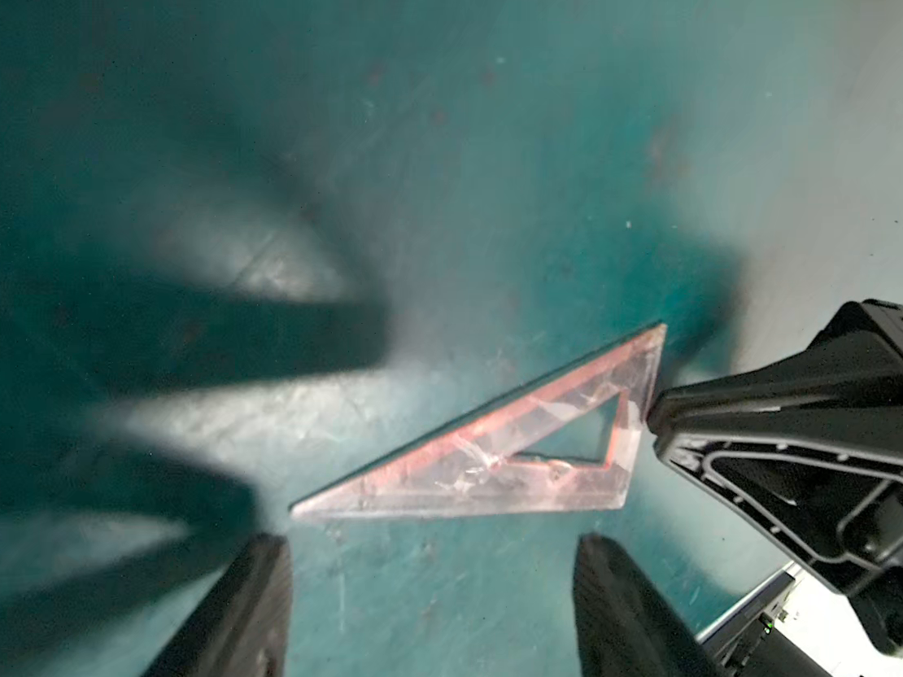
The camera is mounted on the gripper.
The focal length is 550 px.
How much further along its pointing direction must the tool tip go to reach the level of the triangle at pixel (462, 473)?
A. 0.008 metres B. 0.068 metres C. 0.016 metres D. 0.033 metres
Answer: D. 0.033 metres
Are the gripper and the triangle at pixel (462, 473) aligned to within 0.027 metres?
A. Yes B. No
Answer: A. Yes
